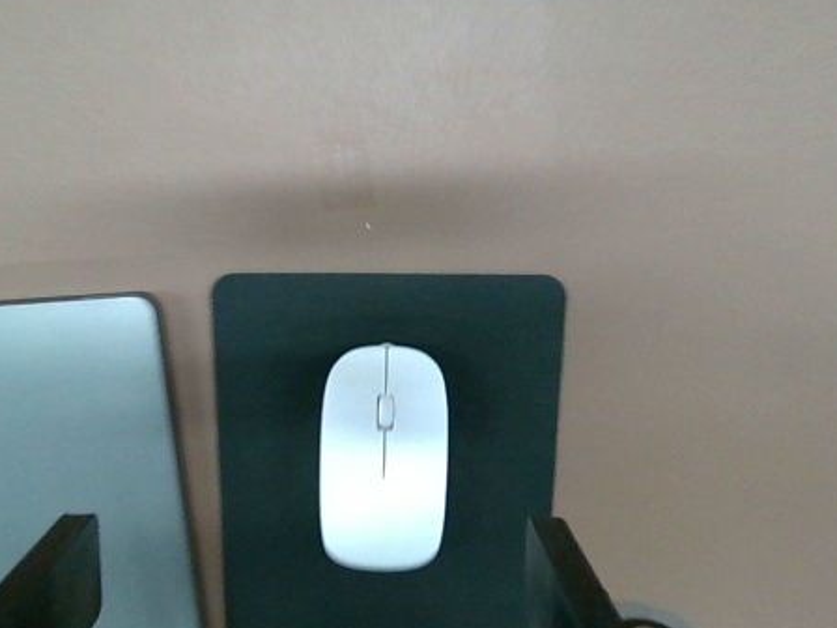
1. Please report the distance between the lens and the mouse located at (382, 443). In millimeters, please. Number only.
328
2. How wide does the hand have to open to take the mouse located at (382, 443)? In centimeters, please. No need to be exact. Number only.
6
